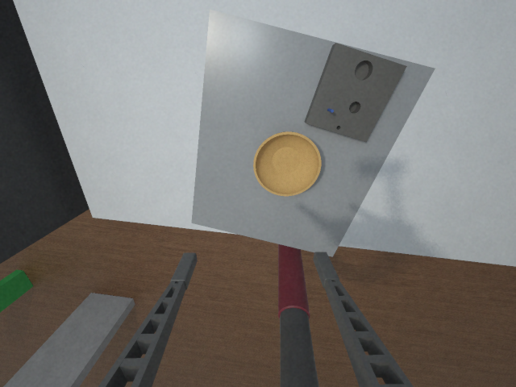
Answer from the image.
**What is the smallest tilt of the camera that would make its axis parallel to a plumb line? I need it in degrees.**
Around 27 degrees

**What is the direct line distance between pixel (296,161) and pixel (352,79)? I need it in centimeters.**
Around 15.3 cm

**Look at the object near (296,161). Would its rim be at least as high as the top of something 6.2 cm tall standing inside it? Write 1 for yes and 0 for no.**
0

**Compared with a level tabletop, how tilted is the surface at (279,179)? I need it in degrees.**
Around 35 degrees

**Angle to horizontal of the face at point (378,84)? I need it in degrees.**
Around 0 degrees

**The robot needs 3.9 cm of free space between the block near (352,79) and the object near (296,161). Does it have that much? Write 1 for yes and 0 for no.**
0

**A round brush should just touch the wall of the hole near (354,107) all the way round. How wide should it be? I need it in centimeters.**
Around 1.7 cm

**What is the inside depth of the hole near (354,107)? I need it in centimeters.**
Around 1.8 cm

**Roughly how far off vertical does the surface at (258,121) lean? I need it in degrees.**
Around 90 degrees

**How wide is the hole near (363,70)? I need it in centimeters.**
Around 2.5 cm

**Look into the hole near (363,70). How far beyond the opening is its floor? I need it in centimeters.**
Around 1.5 cm

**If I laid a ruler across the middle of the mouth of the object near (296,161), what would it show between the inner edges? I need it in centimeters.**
Around 11.0 cm

